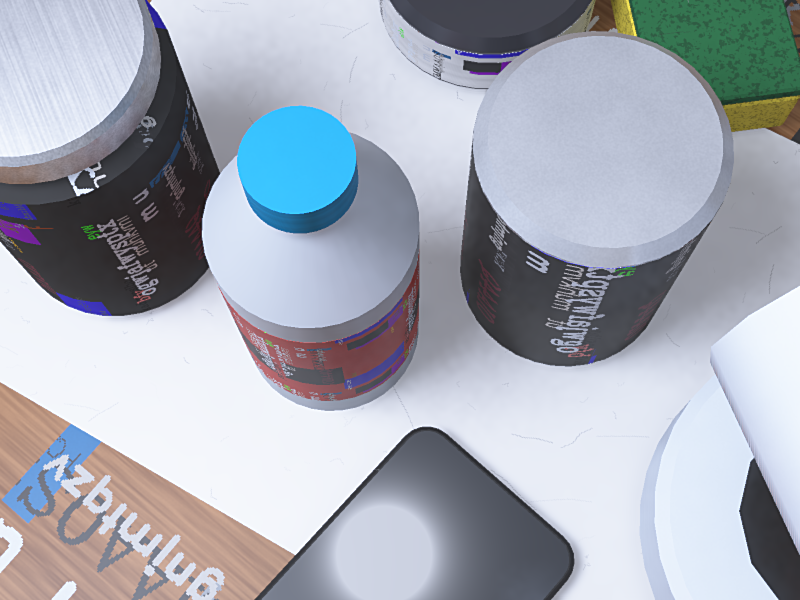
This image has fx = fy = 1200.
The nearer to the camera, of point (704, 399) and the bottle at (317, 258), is the bottle at (317, 258).
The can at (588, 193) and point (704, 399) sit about 0.10 m from each other.
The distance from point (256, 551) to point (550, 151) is 0.17 m.
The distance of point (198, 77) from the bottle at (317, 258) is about 0.18 m.
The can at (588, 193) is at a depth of 0.33 m.
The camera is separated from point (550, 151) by 0.33 m.
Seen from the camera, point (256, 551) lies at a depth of 0.41 m.
